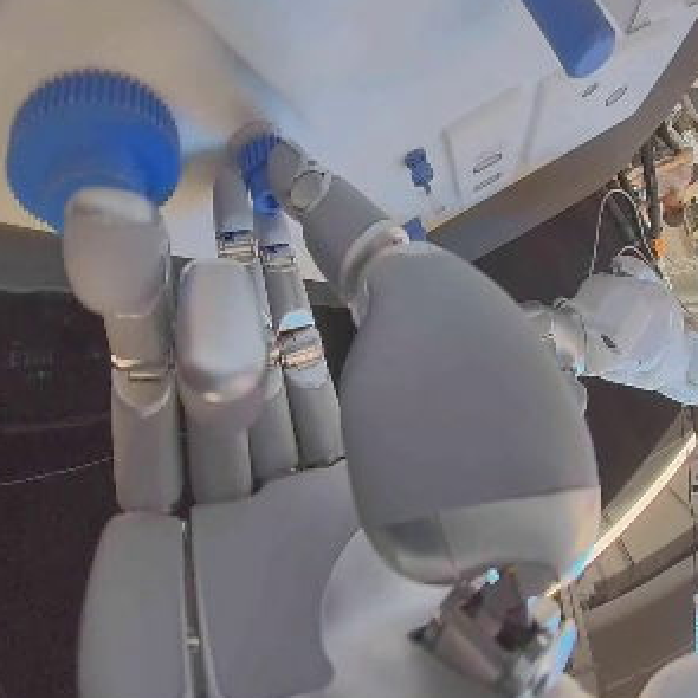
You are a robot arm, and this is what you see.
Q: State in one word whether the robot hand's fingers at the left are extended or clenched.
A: Extended
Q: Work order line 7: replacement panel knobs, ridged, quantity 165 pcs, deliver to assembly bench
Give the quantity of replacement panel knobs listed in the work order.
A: 165 pcs
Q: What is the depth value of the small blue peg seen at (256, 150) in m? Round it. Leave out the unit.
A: 0.11
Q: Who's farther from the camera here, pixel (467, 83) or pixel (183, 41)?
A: pixel (467, 83)
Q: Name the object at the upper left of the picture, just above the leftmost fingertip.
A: A blue ridged knob
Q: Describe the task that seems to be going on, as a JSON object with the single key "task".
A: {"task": "gripping a small blue ridged part on a pale panel with a robot hand"}
